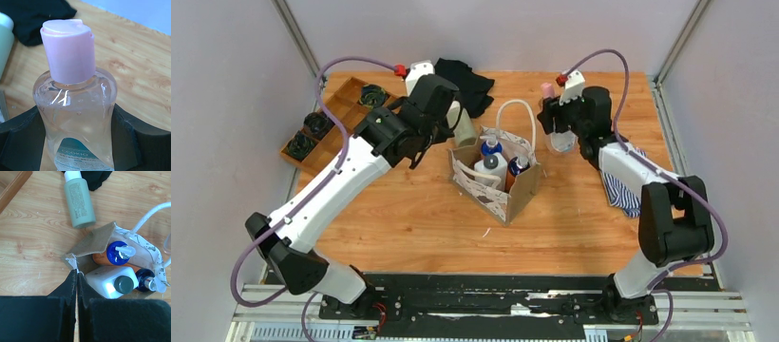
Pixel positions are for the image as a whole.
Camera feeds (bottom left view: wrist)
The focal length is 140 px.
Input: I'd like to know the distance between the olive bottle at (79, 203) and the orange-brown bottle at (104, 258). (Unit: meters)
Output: 0.163 m.
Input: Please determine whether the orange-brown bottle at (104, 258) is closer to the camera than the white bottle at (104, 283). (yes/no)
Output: No.
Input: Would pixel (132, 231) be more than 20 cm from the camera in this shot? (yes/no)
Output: Yes.
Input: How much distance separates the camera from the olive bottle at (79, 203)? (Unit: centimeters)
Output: 36.9 cm.
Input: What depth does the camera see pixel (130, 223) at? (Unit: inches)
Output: 18.8 in.
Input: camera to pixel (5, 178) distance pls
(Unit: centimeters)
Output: 38.5 cm.
